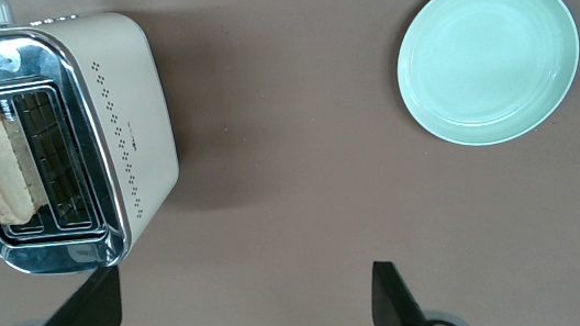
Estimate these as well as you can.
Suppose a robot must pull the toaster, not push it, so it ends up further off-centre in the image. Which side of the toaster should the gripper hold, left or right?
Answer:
left
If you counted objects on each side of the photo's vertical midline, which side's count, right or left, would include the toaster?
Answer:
left
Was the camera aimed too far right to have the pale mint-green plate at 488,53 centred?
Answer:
no
